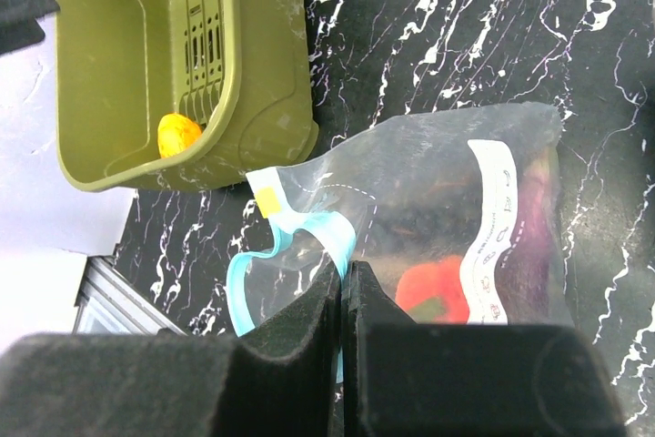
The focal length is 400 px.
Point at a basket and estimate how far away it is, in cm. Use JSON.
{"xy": [252, 118], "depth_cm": 37.2}
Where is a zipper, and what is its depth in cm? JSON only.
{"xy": [328, 228], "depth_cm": 16.7}
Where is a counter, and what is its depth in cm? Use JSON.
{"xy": [544, 55], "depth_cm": 37.3}
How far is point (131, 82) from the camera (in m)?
0.528
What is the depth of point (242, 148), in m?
0.386
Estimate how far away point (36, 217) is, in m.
0.593
